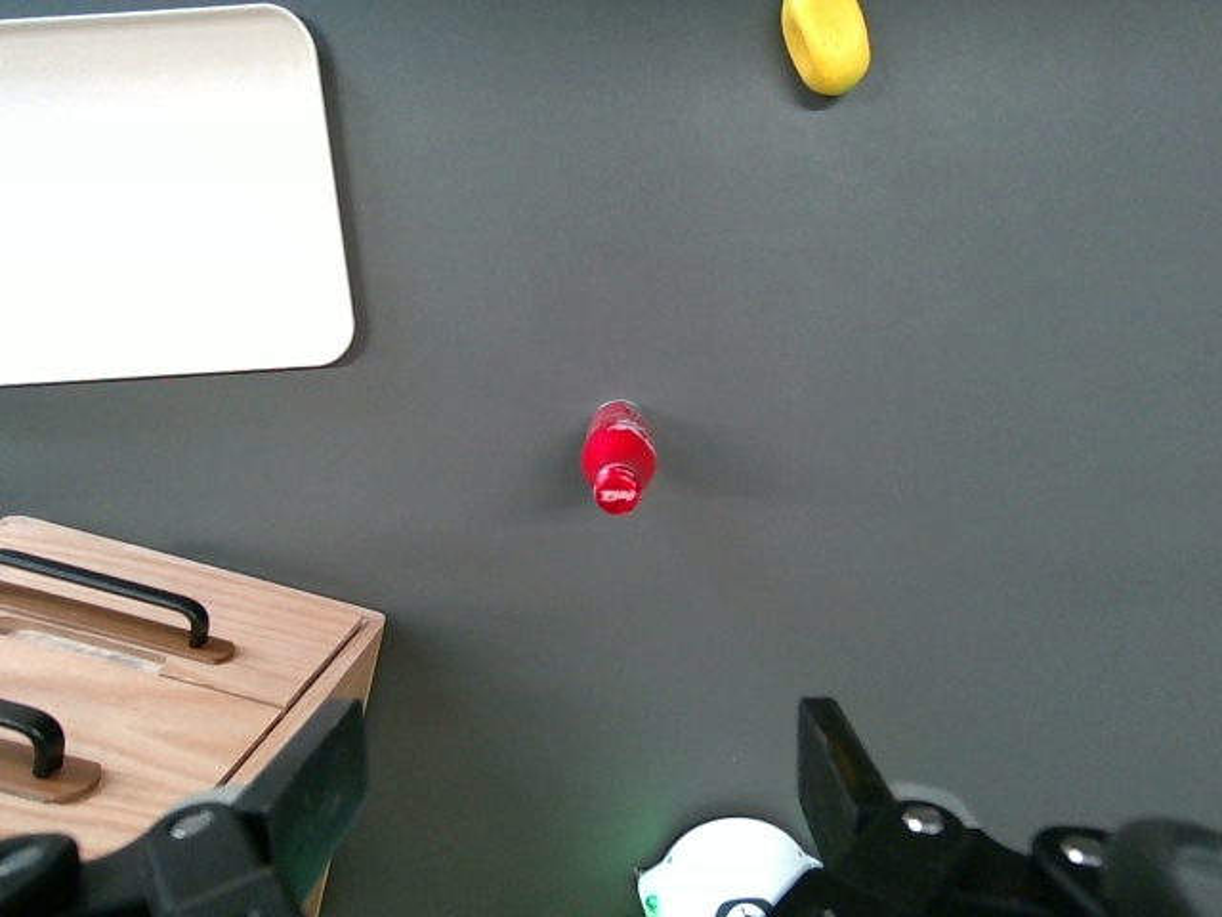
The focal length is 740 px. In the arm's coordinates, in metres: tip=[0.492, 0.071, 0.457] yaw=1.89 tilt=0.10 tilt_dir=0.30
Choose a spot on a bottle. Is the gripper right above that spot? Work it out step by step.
Bottle: at (617, 457)
Spot straight below the gripper: (608, 415)
Error right in the image ≈ 0.007 m
Error up in the image ≈ -0.014 m
Image right, in the arm's axes = (cos(yaw), sin(yaw)) = (cos(1.89), sin(1.89)) = (-0.314, 0.949)
Image up, in the arm's axes = (-sin(yaw), cos(yaw)) = (-0.949, -0.314)
Move = error right × image right + error up × image up = 0.007 × (-0.314, 0.949) + (-0.014) × (-0.949, -0.314) = (0.011, 0.011) m
New position = tip + move = (0.492, 0.071) + (0.011, 0.011) = (0.503, 0.082) m
Length of the move = √(0.011² + 0.011²) = 0.016 m
Lined up (within 0.02 m)? 0.016 < 0.02, so yes
